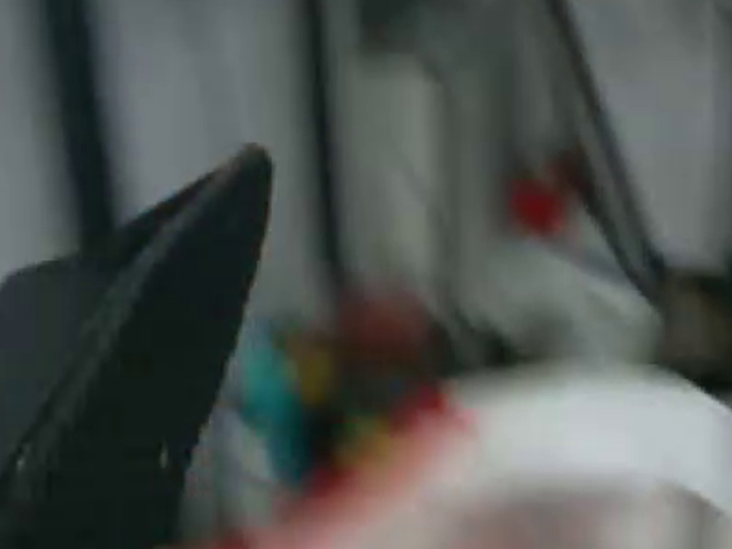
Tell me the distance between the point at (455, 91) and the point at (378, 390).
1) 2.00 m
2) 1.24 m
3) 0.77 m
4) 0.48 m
3)
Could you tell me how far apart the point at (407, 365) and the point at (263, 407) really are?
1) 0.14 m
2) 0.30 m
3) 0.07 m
2)
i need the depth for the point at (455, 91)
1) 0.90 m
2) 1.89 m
2)
